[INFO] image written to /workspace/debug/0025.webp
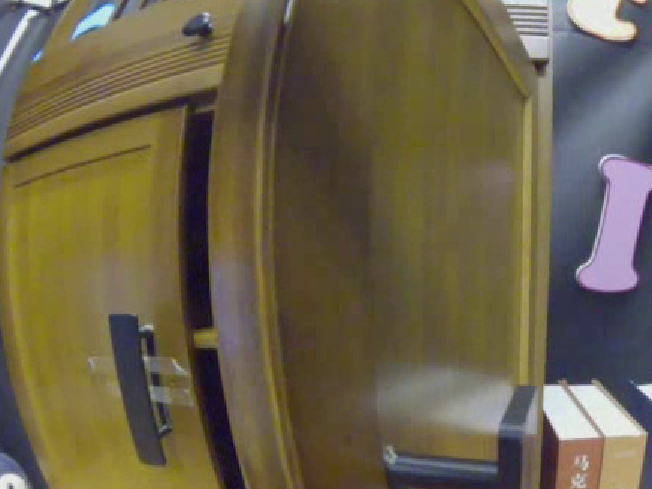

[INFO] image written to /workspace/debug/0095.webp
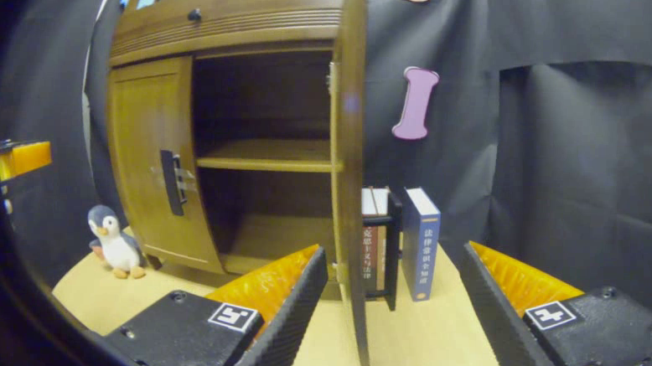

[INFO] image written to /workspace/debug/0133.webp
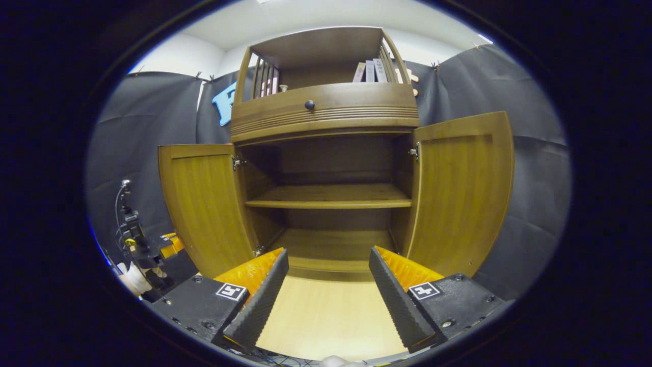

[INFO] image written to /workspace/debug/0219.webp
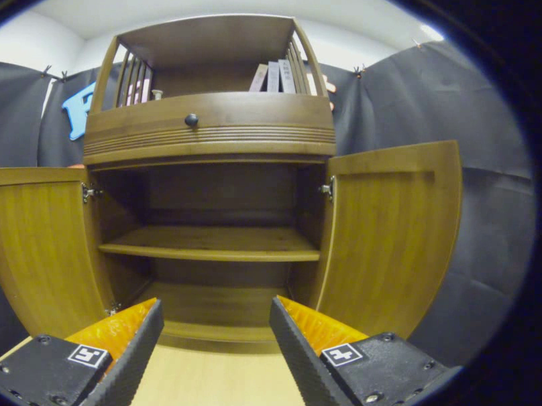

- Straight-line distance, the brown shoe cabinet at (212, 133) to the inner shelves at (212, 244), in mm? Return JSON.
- {"answer_mm": 298}
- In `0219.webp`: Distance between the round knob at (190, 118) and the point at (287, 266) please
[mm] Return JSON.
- {"answer_mm": 694}
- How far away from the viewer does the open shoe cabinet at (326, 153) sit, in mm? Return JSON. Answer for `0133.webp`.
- {"answer_mm": 788}
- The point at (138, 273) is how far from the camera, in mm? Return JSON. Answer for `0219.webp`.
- {"answer_mm": 632}
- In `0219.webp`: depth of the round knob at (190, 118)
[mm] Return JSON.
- {"answer_mm": 366}
